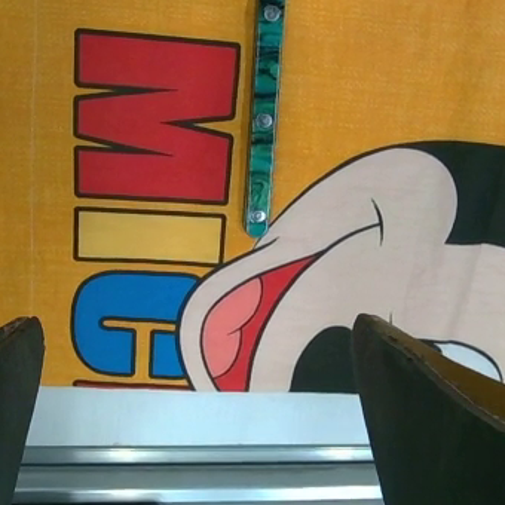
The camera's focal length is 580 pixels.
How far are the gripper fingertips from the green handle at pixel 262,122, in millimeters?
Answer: Roughly 147 millimeters
